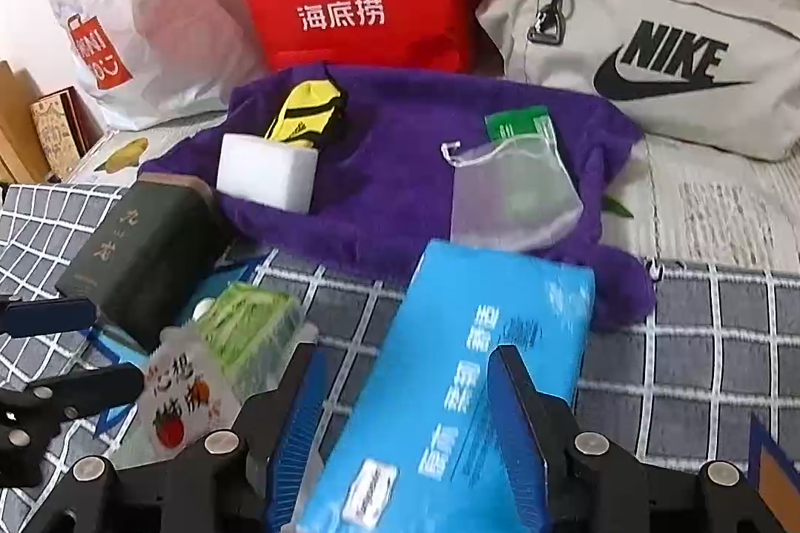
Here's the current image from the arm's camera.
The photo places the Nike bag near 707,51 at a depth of 29 centimetres.
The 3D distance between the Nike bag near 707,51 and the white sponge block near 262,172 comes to 37 centimetres.
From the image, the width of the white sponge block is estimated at 5 centimetres.
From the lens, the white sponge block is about 32 centimetres away.
